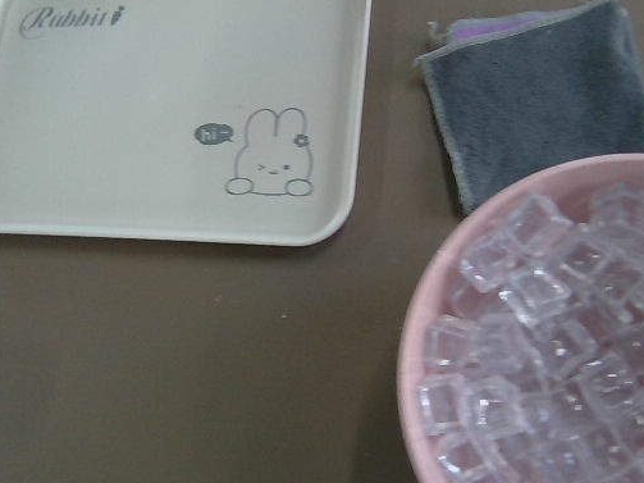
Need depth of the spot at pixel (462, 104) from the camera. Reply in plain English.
The spot at pixel (462, 104) appears at a camera distance of 0.397 m.
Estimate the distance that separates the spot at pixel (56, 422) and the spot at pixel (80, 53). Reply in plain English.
The real-world distance between the spot at pixel (56, 422) and the spot at pixel (80, 53) is approximately 0.281 m.
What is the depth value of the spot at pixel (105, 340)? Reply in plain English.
The range from the camera to the spot at pixel (105, 340) is 0.418 m.
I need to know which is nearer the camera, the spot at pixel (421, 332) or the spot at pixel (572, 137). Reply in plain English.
Of the spot at pixel (421, 332) and the spot at pixel (572, 137), the shallower in depth is the spot at pixel (421, 332).
